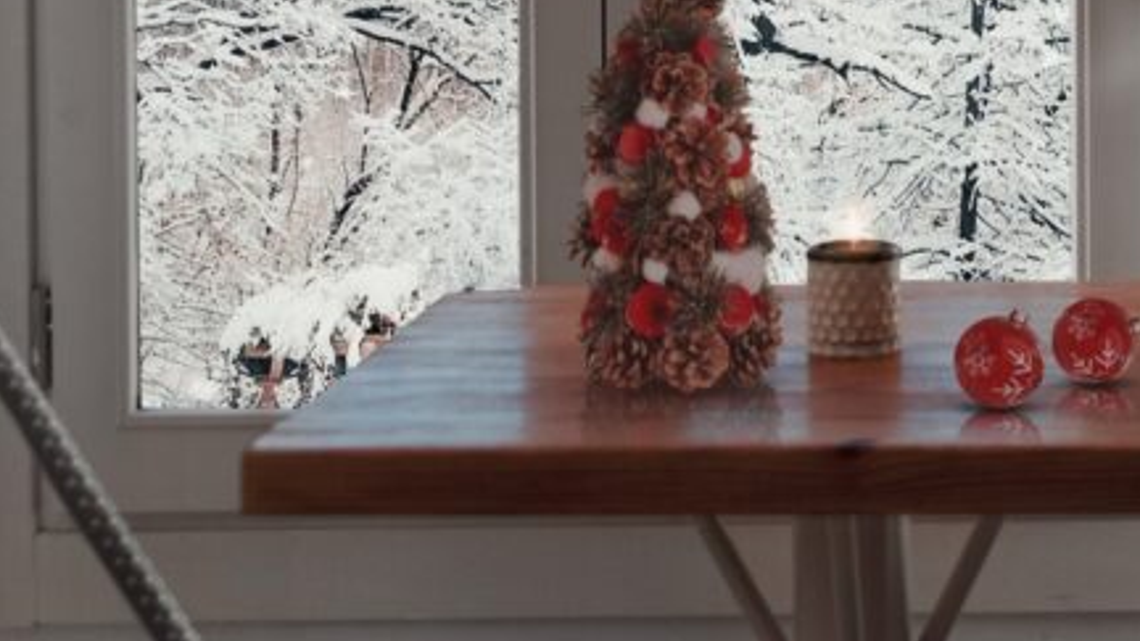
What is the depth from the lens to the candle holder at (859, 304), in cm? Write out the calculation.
Edges: (853, 236), (853, 358)
Physical size across the line of sight ≈ 9.1 cm
Size in pixels = 358 − 236 = 122 px
Focal length ≈ 3400 px
Distance = focal length × physical size / size in pixels = 3400 × 9.1 / 122 = 253.6 cm
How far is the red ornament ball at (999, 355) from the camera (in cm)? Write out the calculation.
Edges: (1000, 313), (1000, 412)
Physical size across the line of sight ≈ 6.6 cm
Size in pixels = 412 − 313 = 99 px
Distance = focal length × physical size / size in pixels = 3400 × 6.6 / 99 = 226.7 cm
